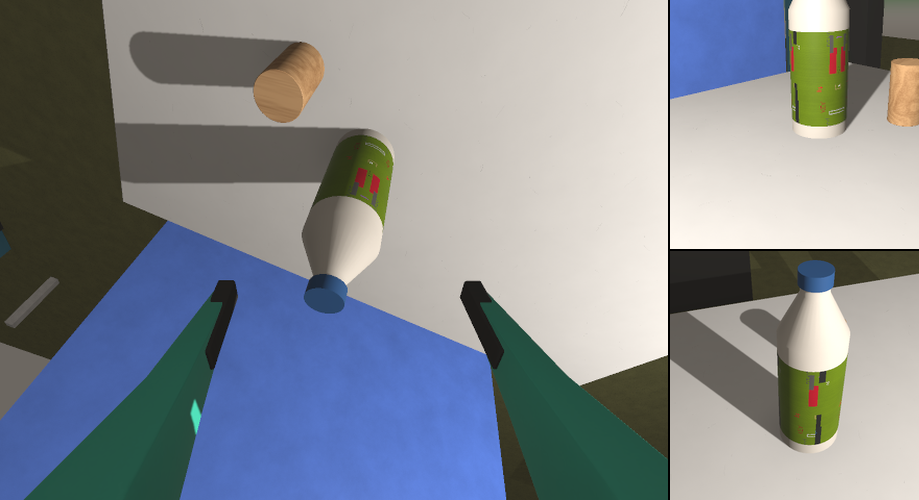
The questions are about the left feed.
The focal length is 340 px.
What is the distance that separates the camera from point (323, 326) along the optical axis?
757 millimetres

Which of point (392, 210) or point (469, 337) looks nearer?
point (392, 210)

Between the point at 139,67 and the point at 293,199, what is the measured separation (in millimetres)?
217

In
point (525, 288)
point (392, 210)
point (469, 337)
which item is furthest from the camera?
point (469, 337)

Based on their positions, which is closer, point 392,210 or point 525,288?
point 392,210

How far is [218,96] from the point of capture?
0.367m

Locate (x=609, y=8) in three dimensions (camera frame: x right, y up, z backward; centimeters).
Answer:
(20.6, 18.0, -25.4)

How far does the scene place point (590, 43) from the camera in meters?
0.271

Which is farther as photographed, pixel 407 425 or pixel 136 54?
pixel 407 425

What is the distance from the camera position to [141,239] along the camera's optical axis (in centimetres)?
186.8

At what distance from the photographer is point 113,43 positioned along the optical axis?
0.350m

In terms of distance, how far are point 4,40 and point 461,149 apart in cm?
167.8

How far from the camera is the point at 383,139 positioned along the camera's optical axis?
354mm

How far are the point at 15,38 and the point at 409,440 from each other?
5.786 ft

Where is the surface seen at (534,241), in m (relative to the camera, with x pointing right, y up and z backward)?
(0.244, 0.010, -0.417)

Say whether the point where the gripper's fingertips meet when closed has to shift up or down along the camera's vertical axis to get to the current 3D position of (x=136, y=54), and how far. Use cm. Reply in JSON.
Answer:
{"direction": "up", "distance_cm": 21.7}

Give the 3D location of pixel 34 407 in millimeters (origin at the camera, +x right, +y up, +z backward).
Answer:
(-436, -228, -495)

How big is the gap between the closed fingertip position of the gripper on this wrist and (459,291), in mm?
425

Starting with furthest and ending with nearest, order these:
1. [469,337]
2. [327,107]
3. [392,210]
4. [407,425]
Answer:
[407,425] > [469,337] > [392,210] > [327,107]

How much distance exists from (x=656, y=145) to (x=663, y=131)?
0.014 meters

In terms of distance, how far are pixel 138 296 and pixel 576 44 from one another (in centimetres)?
72.1

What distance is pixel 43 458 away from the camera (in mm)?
467

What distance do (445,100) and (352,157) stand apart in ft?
0.343

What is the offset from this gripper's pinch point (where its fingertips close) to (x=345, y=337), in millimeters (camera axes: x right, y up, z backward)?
(21, -182, -634)

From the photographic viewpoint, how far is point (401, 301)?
1.812ft

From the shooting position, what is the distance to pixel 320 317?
76.8 cm
